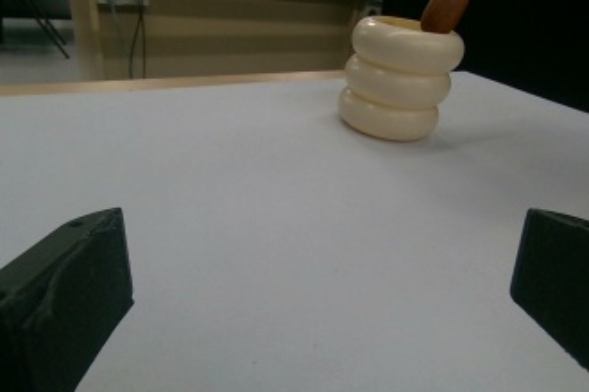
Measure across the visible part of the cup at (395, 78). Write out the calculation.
Physical size ~ 9.9 cm
Edges: (346, 66), (448, 92)
Apparent size = sqrt((448 - 346)**2 + (92 - 66)**2) = 105 px
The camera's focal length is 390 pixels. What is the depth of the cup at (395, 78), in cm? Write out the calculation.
Depth = focal length * physical size / apparent size = 390 * 9.9 / 105 = 36.8 cm
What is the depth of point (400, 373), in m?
0.17
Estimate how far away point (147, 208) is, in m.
0.24
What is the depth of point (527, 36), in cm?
77.4
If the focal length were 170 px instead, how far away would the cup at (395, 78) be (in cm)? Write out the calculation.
Depth = focal length * physical size / apparent size = 170 * 9.9 / 105 = 16.0 cm
